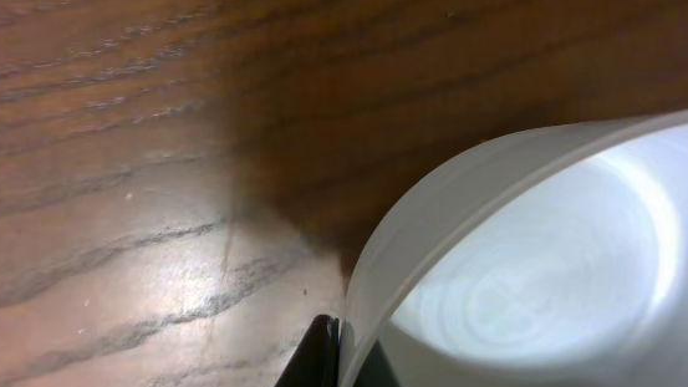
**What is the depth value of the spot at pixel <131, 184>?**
~3.9 inches

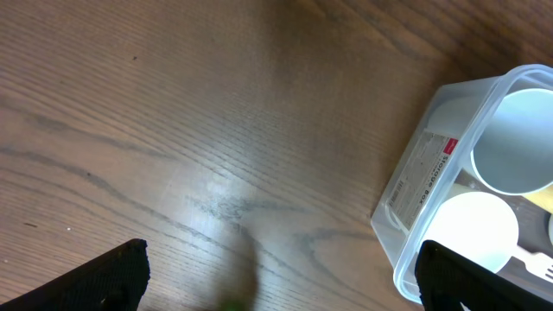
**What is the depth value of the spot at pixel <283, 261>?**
~12.4 inches

